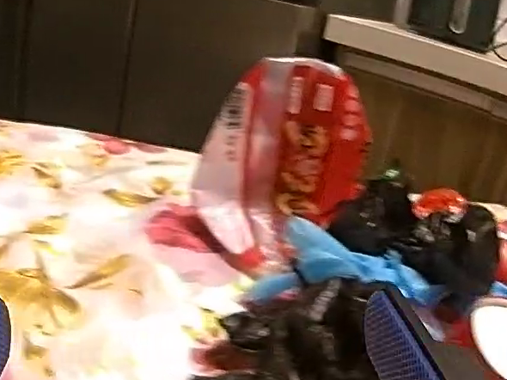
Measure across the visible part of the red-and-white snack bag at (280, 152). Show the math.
True size ≈ 13.8 cm
Edge pixels: (207, 226), (352, 82)
Size in pixels = √((352 − 207)² + (226 − 82)²) = 204 px
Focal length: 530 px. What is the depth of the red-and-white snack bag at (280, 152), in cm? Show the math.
Depth = focal length × true size / size in pixels = 530 × 13.8 / 204 = 35.9 cm
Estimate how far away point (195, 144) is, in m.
1.017
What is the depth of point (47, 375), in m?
0.215
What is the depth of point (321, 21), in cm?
92.0
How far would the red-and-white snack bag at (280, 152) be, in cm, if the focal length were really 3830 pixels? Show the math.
Depth = focal length × true size / size in pixels = 3830 × 13.8 / 204 = 259.1 cm
